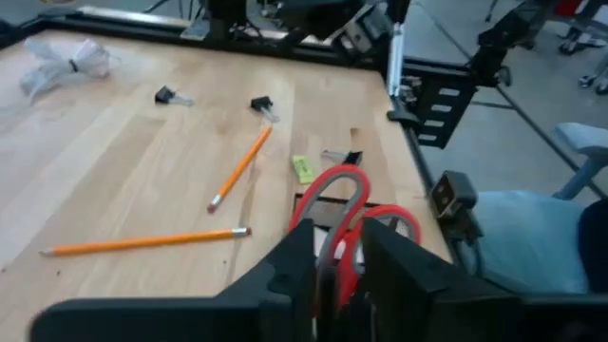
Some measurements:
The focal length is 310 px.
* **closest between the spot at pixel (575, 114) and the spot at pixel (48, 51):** The spot at pixel (48, 51).
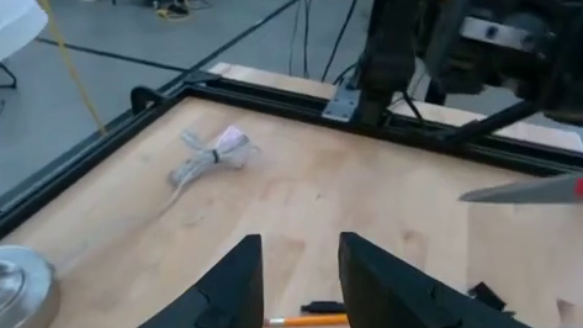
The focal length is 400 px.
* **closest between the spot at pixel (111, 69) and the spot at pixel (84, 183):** The spot at pixel (84, 183).
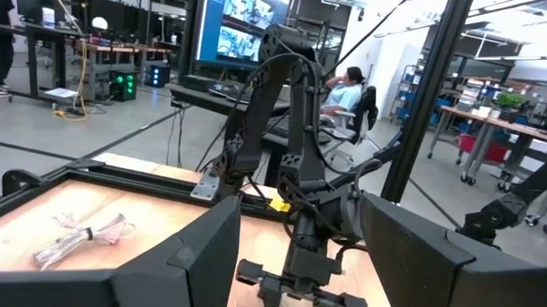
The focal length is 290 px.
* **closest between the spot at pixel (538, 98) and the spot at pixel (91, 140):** The spot at pixel (91, 140).
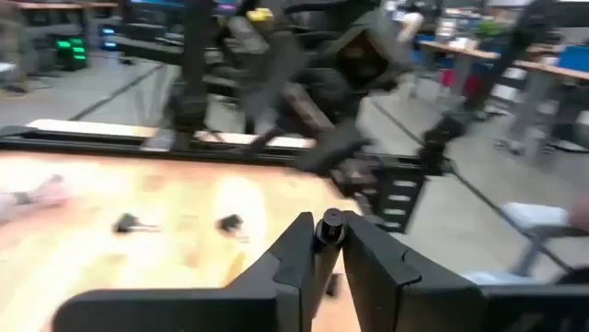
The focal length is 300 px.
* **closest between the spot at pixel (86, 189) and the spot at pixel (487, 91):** The spot at pixel (86, 189).
